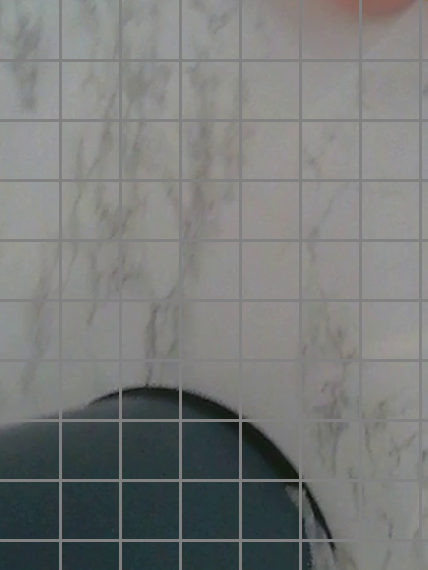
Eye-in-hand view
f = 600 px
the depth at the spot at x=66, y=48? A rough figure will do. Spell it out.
four hundred fifteen millimetres
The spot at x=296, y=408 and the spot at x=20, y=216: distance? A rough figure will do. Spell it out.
two hundred forty millimetres
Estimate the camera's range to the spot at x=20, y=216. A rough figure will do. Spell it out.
four hundred thirty-six millimetres
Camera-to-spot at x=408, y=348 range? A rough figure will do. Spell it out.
two hundred ninety-seven millimetres
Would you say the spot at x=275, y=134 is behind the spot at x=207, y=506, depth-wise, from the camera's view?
yes
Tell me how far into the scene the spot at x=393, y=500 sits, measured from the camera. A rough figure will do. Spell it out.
two hundred ninety-nine millimetres
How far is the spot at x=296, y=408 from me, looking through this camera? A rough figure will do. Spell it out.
three hundred twenty-eight millimetres
